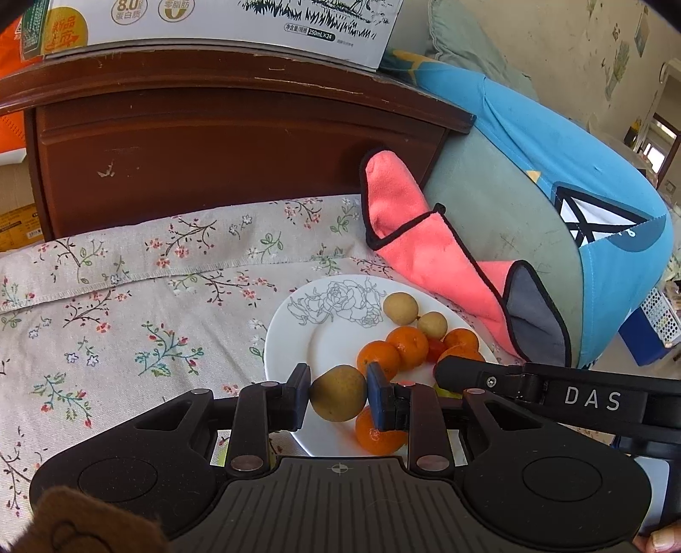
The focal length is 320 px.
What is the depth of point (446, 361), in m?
0.153
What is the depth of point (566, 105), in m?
0.931
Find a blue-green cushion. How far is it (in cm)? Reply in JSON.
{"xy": [553, 170], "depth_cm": 26.9}
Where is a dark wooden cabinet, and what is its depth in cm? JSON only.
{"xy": [213, 149], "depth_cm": 22.7}
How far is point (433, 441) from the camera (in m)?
0.069
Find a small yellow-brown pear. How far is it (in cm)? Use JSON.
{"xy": [339, 400], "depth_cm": 13.2}
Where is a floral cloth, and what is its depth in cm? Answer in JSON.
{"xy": [128, 306], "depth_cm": 20.1}
